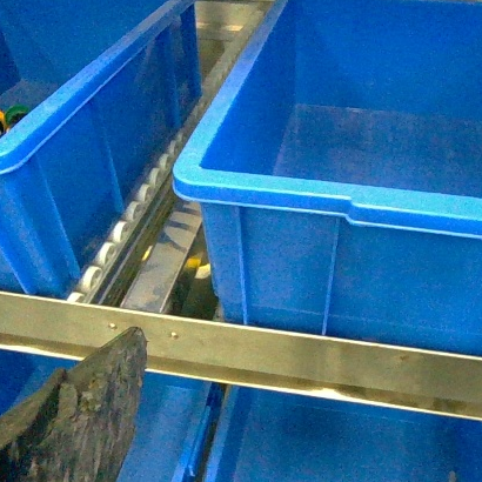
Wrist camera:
Left or right of the claw is the metal rail at <273, 355>?
Left.

How far ahead of the fingertips is the metal rail at <273, 355>, measured along the gripper's pointing direction? Report lengths in cm.
Approximately 21.1 cm.

How much should the hand move up or down, in its own frame, to line up with the metal rail at <273, 355>? Report lengths in cm.
Down by 19.8 cm.

